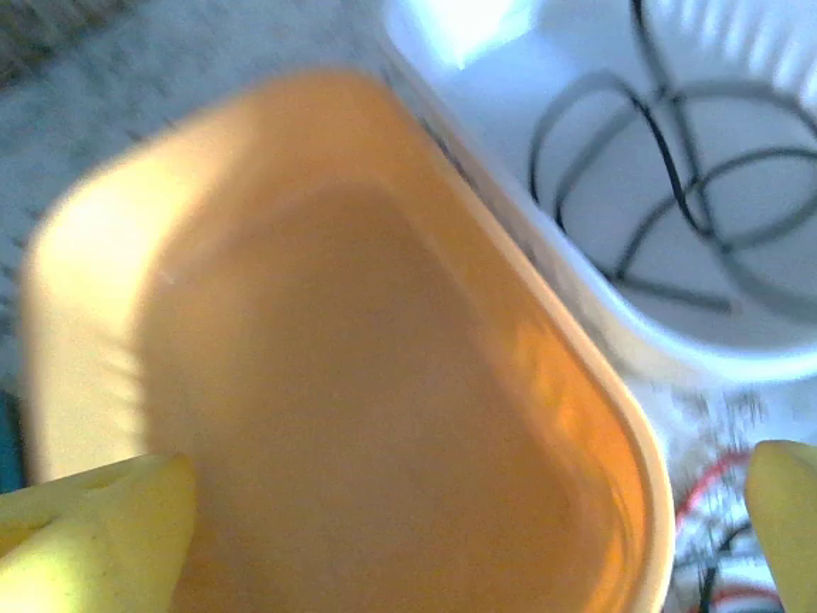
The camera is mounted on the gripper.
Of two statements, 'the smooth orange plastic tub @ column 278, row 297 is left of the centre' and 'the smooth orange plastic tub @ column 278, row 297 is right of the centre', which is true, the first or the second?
the first
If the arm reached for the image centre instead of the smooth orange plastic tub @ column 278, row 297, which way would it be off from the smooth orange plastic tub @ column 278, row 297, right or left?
right
